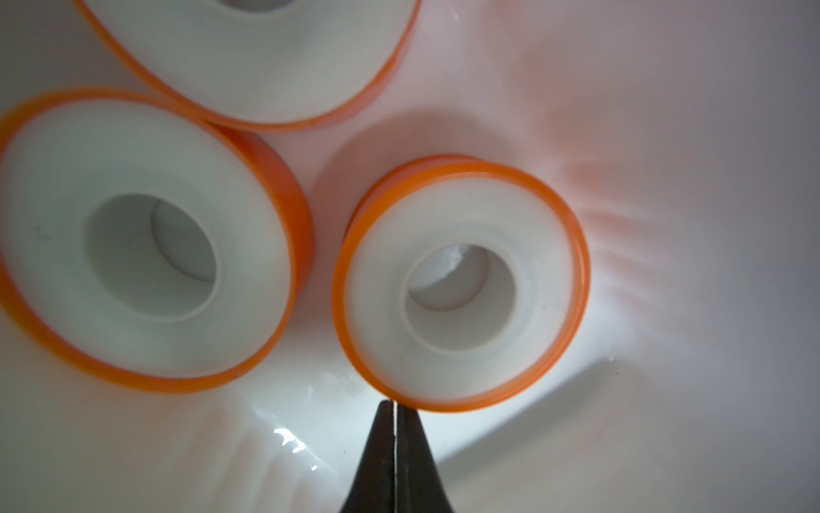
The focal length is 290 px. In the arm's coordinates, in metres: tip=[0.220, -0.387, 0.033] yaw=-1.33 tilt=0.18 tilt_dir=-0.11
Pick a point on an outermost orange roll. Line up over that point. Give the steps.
Outermost orange roll: at (158, 225)
Where the gripper would land: (406, 415)
Gap right in the picture ≈ -0.070 m
Gap up in the picture ≈ 0.059 m
Picture right, in the arm's axes = (cos(yaw), sin(yaw)) = (cos(-1.33), sin(-1.33)) = (0.238, -0.971)
Picture up, in the arm's axes = (-sin(yaw), cos(yaw)) = (0.971, 0.238)
Move = gap right · picture right + gap up · picture up = -0.070 · (0.238, -0.971) + 0.059 · (0.971, 0.238) = (0.041, 0.082) m
Target = tip + move = (0.220, -0.387) + (0.041, 0.082) = (0.261, -0.305) m
Distance to move = √(0.041² + 0.082²) = 0.092 m
Lined up before moving (within 0.02 m)? 0.092 ≥ 0.02, so no
